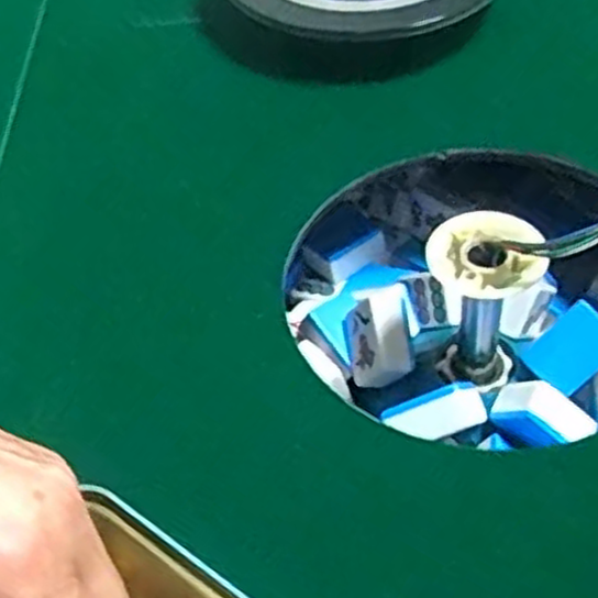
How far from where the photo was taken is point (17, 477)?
0.242 meters

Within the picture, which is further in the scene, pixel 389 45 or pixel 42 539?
pixel 389 45

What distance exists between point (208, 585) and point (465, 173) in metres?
0.325

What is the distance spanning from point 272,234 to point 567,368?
0.176 meters

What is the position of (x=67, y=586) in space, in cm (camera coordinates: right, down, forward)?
(-6.5, 8.1, 23.8)

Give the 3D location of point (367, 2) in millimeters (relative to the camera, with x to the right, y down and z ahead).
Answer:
(41, -174, 513)

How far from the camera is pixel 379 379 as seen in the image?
0.469 m

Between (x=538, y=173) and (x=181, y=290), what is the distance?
0.215m

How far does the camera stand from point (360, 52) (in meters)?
0.546

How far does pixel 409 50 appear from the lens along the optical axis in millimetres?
551

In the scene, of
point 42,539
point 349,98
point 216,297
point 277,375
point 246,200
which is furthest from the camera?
point 349,98

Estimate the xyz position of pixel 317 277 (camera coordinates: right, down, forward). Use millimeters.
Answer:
(12, -14, 564)

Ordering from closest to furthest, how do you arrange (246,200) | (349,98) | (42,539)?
(42,539) < (246,200) < (349,98)

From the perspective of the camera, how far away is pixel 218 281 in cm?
42.9

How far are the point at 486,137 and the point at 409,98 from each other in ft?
0.195

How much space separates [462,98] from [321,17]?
101 millimetres

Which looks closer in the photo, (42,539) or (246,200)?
(42,539)

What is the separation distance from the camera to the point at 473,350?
18.21 inches

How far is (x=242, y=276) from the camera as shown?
0.428 meters

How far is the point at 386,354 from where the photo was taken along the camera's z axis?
46.1 cm

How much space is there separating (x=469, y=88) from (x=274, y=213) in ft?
0.521

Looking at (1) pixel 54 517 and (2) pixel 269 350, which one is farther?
(2) pixel 269 350

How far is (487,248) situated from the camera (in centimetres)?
40.7
